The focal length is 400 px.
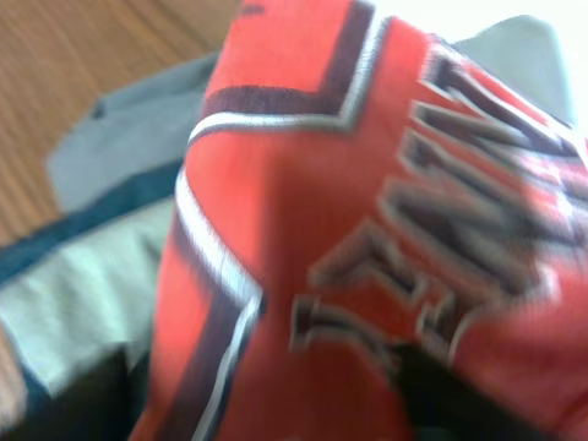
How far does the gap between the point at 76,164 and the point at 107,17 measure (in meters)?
0.128

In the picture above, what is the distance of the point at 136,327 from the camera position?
157mm

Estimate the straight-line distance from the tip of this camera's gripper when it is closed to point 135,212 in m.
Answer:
0.107

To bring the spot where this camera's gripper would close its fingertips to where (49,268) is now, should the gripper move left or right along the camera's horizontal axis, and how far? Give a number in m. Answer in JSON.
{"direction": "left", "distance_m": 0.093}

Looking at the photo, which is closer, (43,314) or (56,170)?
(43,314)

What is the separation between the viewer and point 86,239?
0.163 meters

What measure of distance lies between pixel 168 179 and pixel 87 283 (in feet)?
0.202

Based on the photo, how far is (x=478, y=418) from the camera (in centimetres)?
6.4

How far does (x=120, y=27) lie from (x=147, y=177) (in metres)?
0.146

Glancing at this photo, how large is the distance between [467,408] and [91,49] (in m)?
0.293

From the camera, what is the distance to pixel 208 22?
29.5cm

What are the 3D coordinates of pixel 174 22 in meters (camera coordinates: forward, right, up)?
(0.286, -0.088, 0.145)

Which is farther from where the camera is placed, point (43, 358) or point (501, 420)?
point (43, 358)

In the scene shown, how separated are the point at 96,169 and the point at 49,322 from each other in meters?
0.087

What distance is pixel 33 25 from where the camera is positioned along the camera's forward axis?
25.2 centimetres

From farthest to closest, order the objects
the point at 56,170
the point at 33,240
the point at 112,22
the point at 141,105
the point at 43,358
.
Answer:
1. the point at 112,22
2. the point at 141,105
3. the point at 56,170
4. the point at 33,240
5. the point at 43,358

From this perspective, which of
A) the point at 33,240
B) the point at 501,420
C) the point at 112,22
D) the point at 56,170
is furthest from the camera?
the point at 112,22

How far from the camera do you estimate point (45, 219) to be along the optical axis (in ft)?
0.715

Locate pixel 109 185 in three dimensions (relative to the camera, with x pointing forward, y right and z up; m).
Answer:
(0.193, -0.092, 0.017)

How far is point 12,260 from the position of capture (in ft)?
0.541

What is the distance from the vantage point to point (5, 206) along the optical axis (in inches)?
8.40

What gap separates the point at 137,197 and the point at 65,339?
6.8 cm

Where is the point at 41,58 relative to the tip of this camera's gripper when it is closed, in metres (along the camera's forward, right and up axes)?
(0.152, -0.158, 0.140)

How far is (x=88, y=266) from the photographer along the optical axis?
0.158 m

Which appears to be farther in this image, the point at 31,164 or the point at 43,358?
the point at 31,164

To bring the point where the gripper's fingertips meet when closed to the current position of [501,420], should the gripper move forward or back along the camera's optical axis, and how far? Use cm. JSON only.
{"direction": "back", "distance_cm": 3.1}

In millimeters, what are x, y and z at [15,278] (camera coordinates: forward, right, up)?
(151, -112, -23)
